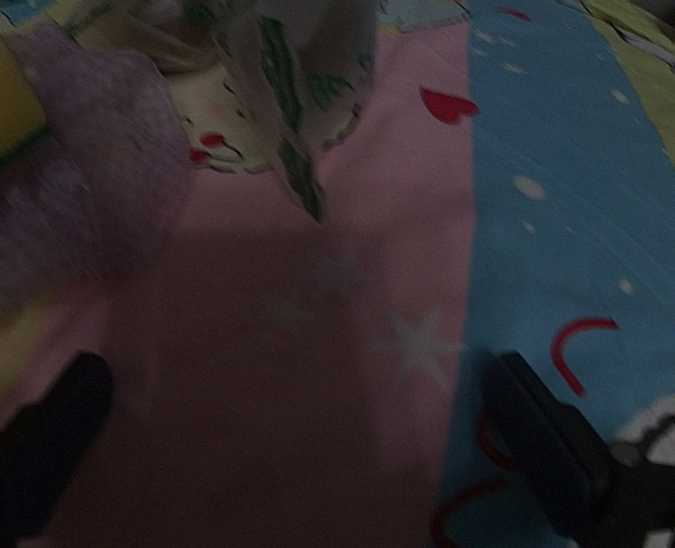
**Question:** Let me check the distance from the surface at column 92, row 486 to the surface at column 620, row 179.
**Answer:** roughly 0.220 m

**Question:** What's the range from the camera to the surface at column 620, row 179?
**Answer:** roughly 0.165 m

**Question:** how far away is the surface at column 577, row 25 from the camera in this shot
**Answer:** roughly 0.278 m

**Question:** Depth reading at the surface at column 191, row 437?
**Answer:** roughly 0.098 m

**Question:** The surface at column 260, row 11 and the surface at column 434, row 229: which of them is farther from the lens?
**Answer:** the surface at column 434, row 229

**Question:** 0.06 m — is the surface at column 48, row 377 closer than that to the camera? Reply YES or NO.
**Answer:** NO

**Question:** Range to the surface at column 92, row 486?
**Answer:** roughly 0.087 m

